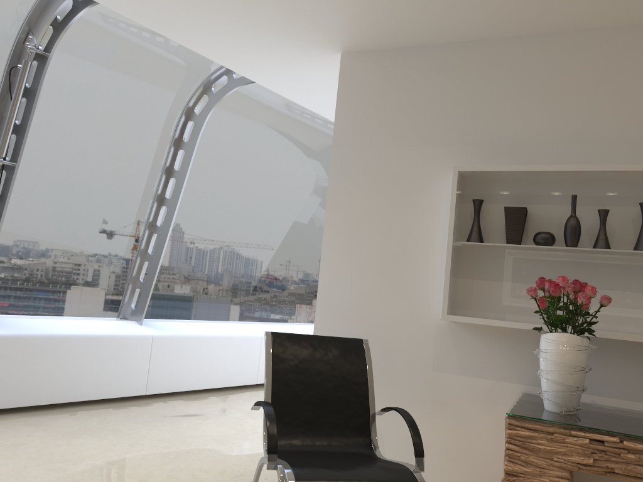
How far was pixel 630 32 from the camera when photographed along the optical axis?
3.18m

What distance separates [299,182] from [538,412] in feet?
16.3

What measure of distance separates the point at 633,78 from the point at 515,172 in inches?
32.9

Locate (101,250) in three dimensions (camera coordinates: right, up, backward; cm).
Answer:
(-211, -9, -535)

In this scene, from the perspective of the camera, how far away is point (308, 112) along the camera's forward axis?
247 inches

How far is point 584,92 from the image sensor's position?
324 centimetres

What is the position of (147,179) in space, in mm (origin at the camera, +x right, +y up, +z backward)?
(-1711, 603, -5489)

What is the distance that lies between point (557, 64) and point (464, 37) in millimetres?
595

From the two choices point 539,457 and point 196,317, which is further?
point 196,317

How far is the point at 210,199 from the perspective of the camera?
613cm

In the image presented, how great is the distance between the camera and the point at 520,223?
10.3 feet

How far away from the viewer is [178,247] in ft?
19.7

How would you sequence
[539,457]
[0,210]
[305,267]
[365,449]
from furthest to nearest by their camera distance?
[305,267], [0,210], [365,449], [539,457]

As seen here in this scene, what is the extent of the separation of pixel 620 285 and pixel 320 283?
1798 millimetres

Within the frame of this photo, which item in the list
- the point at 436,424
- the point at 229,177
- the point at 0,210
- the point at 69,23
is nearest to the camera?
the point at 436,424

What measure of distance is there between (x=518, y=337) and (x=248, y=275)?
4240mm

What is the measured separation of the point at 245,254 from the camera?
6795 millimetres

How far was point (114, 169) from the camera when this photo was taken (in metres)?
5.20

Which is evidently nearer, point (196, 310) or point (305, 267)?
point (196, 310)

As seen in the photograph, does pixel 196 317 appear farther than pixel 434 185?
Yes

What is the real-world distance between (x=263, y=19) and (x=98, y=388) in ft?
11.5

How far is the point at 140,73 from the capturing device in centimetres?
499

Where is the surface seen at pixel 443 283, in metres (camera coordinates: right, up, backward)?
(0.76, -0.27, -3.45)
